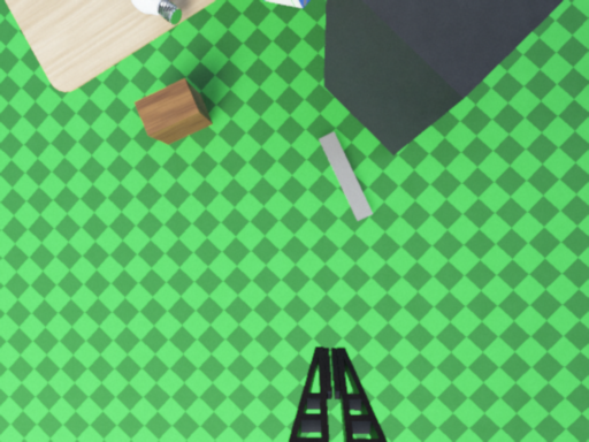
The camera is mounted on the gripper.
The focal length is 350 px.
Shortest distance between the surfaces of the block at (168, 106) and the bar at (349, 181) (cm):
9 centimetres
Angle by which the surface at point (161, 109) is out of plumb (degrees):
90 deg
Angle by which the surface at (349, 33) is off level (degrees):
90 deg
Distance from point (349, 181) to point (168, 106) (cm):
15 centimetres
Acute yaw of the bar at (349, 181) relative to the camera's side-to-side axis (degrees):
65 deg
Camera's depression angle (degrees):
86 deg
